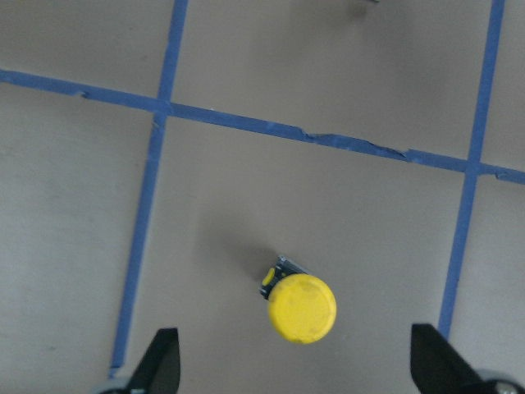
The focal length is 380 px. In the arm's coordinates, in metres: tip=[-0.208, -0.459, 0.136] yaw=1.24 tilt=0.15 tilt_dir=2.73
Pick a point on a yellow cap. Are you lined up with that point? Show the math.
Yellow cap: pixel (301, 307)
Spot straight below the gripper: (284, 303)
Gap right in the image: about 0.010 m
Gap up in the image: about -0.003 m
Image right, in the arm's axes = (cos(yaw), sin(yaw)) = (cos(1.24), sin(1.24)) = (0.325, 0.946)
Image up, in the arm's axes = (-sin(yaw), cos(yaw)) = (-0.946, 0.325)
Move = gap right * image right + gap up * image up = 0.010 * (0.325, 0.946) + (-0.003) * (-0.946, 0.325) = (0.006, 0.008) m
New position = tip + move = (-0.208, -0.459) + (0.006, 0.008) = (-0.202, -0.451) m
Distance to move = sqrt(0.006^2 + 0.008^2) = 0.010 m
Lined up (within 0.02 m)? 0.010 < 0.02, so yes
